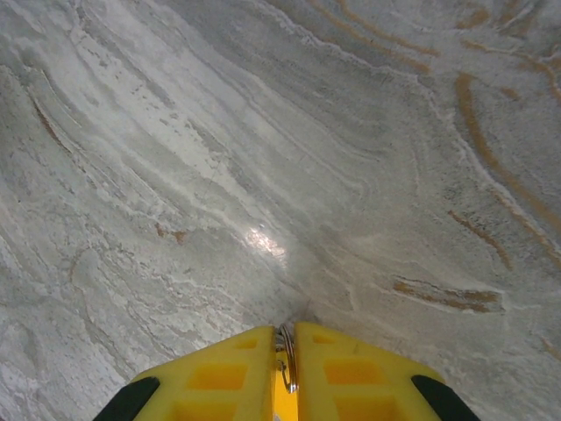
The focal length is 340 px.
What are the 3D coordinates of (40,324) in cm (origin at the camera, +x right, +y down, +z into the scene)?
(-10.4, 4.9, 14.6)

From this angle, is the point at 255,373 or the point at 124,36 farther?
the point at 124,36

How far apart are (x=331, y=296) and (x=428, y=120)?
0.165ft

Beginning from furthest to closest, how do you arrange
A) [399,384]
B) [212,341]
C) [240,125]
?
[212,341]
[240,125]
[399,384]

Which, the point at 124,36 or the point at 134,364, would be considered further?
the point at 134,364

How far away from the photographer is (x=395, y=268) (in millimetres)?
85

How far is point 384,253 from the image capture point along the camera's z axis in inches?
3.37

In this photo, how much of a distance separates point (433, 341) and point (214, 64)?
0.301 feet

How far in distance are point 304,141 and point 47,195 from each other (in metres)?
0.102

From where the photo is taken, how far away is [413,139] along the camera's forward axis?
78 millimetres

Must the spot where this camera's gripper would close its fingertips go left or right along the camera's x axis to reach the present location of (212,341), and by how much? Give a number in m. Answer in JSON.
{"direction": "left", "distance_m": 0.024}

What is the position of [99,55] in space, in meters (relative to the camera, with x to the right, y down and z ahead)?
(-0.056, -0.048, 0.105)

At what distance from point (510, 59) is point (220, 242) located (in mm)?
83

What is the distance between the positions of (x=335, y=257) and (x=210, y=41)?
0.066 metres

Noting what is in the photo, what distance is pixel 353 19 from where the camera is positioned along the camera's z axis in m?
0.077

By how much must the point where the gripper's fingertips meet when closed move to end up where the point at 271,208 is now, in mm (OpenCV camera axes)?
(-4, -36, 1)

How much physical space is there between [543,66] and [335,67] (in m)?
0.041

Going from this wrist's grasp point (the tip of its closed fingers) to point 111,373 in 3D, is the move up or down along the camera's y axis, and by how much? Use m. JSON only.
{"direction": "down", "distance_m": 0.030}

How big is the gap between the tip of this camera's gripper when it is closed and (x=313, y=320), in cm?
1.0

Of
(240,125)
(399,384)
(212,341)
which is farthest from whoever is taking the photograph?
(212,341)

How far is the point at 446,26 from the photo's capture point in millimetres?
71

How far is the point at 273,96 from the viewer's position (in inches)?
3.44

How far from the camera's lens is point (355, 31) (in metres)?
0.077

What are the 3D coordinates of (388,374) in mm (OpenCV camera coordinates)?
(20, 31, 65)

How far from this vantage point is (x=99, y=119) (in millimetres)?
110

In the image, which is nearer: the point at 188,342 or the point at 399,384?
the point at 399,384

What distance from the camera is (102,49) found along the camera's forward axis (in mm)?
104
